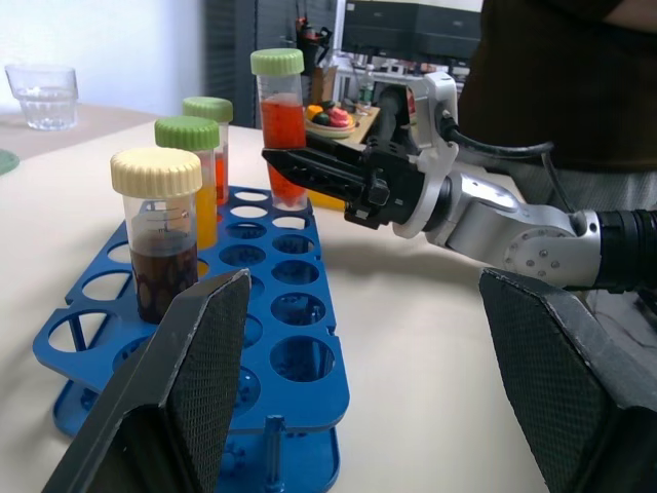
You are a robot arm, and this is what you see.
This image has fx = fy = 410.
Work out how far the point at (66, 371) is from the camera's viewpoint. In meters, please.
0.154 meters
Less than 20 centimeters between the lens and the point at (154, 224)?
yes
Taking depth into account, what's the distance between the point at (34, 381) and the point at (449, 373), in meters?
0.223 meters
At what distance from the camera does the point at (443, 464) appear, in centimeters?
18.8 centimeters
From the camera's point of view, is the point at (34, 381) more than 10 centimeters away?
yes
